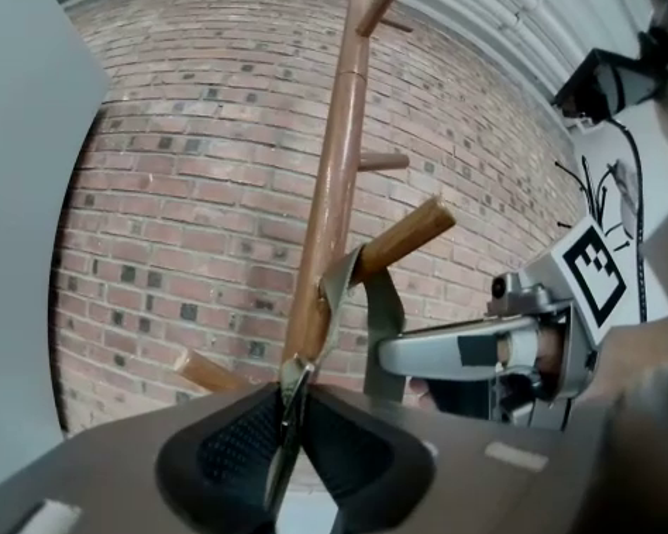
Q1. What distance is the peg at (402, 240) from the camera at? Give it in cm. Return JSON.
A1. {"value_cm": 12.1}

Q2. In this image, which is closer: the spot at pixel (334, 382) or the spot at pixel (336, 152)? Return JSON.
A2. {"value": "spot at pixel (336, 152)"}

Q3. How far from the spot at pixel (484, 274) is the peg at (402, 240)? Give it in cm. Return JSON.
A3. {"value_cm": 72.6}

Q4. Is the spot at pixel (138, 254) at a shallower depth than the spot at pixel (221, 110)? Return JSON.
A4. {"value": true}

